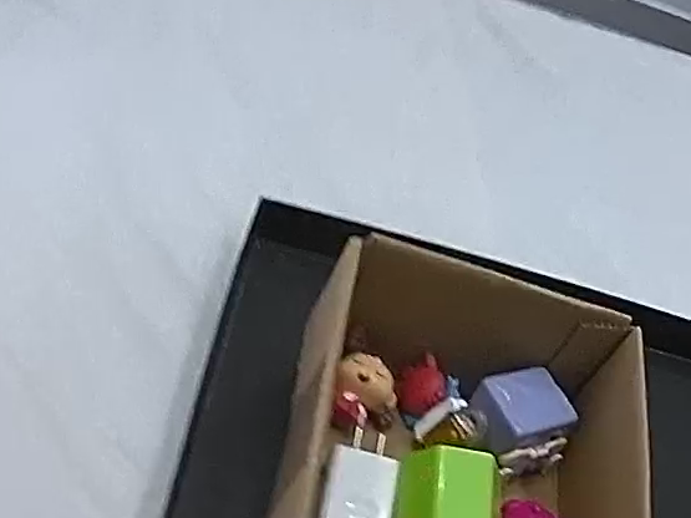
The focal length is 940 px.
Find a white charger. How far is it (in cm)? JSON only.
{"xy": [357, 504], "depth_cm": 42.7}
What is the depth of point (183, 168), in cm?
56.3
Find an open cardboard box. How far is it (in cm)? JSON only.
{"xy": [592, 411], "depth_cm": 46.4}
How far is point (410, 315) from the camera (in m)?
0.466
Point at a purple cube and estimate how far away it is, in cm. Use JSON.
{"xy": [523, 407], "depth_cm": 45.2}
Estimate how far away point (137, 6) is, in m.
0.656
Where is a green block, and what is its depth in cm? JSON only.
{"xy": [448, 504], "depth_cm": 41.2}
